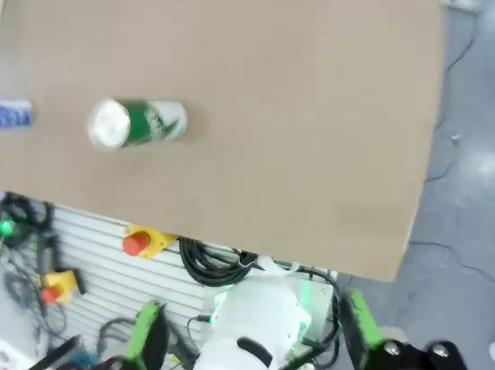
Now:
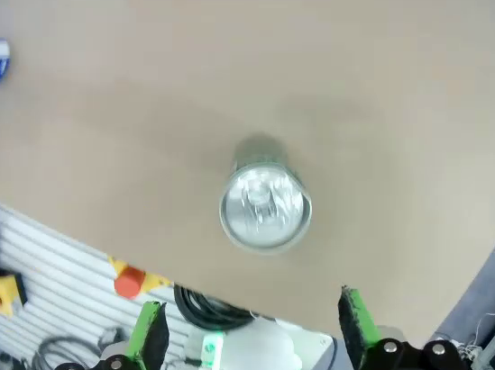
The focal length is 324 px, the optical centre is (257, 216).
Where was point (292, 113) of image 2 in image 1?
[186, 79]
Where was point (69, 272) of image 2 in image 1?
[111, 258]
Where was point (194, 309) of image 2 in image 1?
[199, 269]
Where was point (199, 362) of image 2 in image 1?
[211, 318]
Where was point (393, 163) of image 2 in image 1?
[273, 86]
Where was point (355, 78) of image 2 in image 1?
[220, 38]
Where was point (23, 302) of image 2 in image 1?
[82, 292]
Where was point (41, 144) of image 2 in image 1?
[58, 151]
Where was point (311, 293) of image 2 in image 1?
[248, 217]
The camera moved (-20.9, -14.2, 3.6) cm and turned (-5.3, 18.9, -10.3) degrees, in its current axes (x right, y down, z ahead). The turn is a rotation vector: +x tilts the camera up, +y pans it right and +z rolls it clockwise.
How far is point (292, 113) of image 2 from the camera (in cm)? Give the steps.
In image 1: (186, 79)
Lens distortion: too large to triangulate
Estimated depth ≈ 29.1 cm
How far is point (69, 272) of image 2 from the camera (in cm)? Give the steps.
In image 1: (111, 258)
Lens distortion: too large to triangulate
Estimated depth ≈ 50.7 cm
